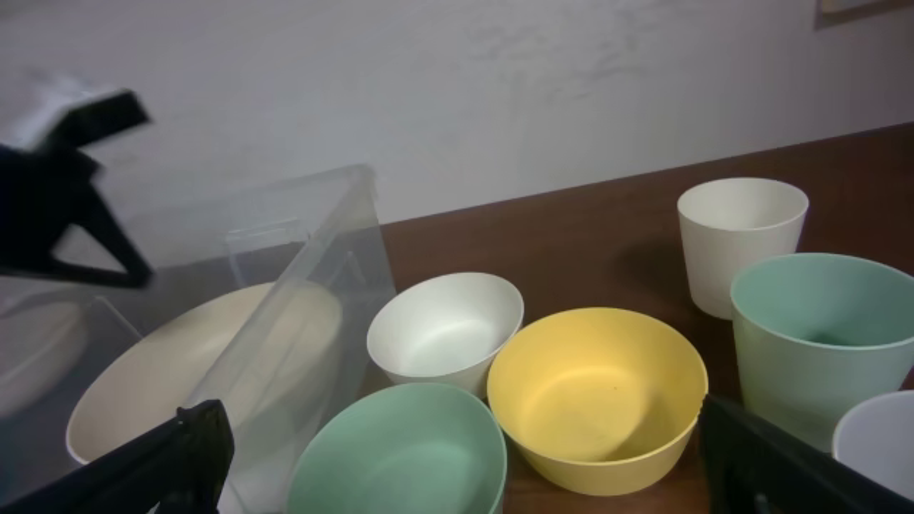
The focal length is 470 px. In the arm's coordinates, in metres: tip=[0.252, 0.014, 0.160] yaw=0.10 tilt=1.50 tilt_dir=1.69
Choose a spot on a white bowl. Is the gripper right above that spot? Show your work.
White bowl: at (443, 329)
Spot straight below the gripper: below the picture
Gap right in the picture ≈ -0.052 m
Gap up in the picture ≈ 0.255 m
Picture right, in the arm's axes = (cos(yaw), sin(yaw)) = (cos(0.10), sin(0.10)) = (0.995, 0.100)
Picture up, in the arm's axes = (-sin(yaw), cos(yaw)) = (-0.100, 0.995)
Move = gap right × picture right + gap up × picture up = -0.052 × (0.995, 0.100) + 0.255 × (-0.100, 0.995) = (-0.077, 0.249) m
New position = tip + move = (0.252, 0.014) + (-0.077, 0.249) = (0.175, 0.263) m
Distance to move = √((-0.077)² + 0.249²) = 0.261 m
Lined up (within 0.02 m)? 0.261 ≥ 0.02, so no
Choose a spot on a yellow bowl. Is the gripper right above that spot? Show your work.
Yellow bowl: at (597, 377)
Spot straight below the gripper: below the picture
Gap right in the picture ≈ 0.058 m
Gap up in the picture ≈ 0.171 m
Picture right, in the arm's axes = (cos(yaw), sin(yaw)) = (cos(0.10), sin(0.10)) = (0.995, 0.100)
Picture up, in the arm's axes = (-sin(yaw), cos(yaw)) = (-0.100, 0.995)
Move = gap right × picture right + gap up × picture up = 0.058 × (0.995, 0.100) + 0.171 × (-0.100, 0.995) = (0.041, 0.176) m
New position = tip + move = (0.252, 0.014) + (0.041, 0.176) = (0.293, 0.190) m
Distance to move = √(0.041² + 0.176²) = 0.181 m
Lined up (within 0.02 m)? 0.181 ≥ 0.02, so no
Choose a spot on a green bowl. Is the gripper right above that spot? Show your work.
Green bowl: at (404, 457)
Spot straight below the gripper: below the picture
Gap right in the picture ≈ -0.074 m
Gap up in the picture ≈ 0.130 m
Picture right, in the arm's axes = (cos(yaw), sin(yaw)) = (cos(0.10), sin(0.10)) = (0.995, 0.100)
Picture up, in the arm's axes = (-sin(yaw), cos(yaw)) = (-0.100, 0.995)
Move = gap right × picture right + gap up × picture up = -0.074 × (0.995, 0.100) + 0.130 × (-0.100, 0.995) = (-0.087, 0.122) m
New position = tip + move = (0.252, 0.014) + (-0.087, 0.122) = (0.165, 0.136) m
Distance to move = √((-0.087)² + 0.122²) = 0.150 m
Lined up (within 0.02 m)? 0.150 ≥ 0.02, so no
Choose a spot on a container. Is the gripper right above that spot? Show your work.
Container: at (823, 304)
Spot straight below the gripper: below the picture
Gap right in the picture ≈ 0.182 m
Gap up in the picture ≈ 0.147 m
Picture right, in the arm's axes = (cos(yaw), sin(yaw)) = (cos(0.10), sin(0.10)) = (0.995, 0.100)
Picture up, in the arm's axes = (-sin(yaw), cos(yaw)) = (-0.100, 0.995)
Move = gap right × picture right + gap up × picture up = 0.182 × (0.995, 0.100) + 0.147 × (-0.100, 0.995) = (0.166, 0.164) m
New position = tip + move = (0.252, 0.014) + (0.166, 0.164) = (0.418, 0.178) m
Distance to move = √(0.166² + 0.164²) = 0.233 m
Lined up (within 0.02 m)? 0.233 ≥ 0.02, so no
